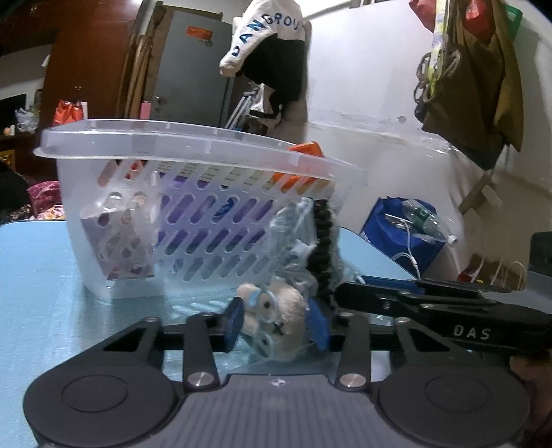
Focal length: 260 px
[request] the translucent white slotted plastic basket near (x=193, y=214) further than 220 millimetres from cam
[reply] nope
[request] If you measured straight from the spot at pixel (x=124, y=128) to the translucent white slotted plastic basket near (x=193, y=214) with a ruler, what would you get? A rough figure will do.
[reply] approx. 179 millimetres
[request] At what distance from the camera does the spot at pixel (x=395, y=254) appear? A rough figure will do.
[reply] approx. 634 millimetres
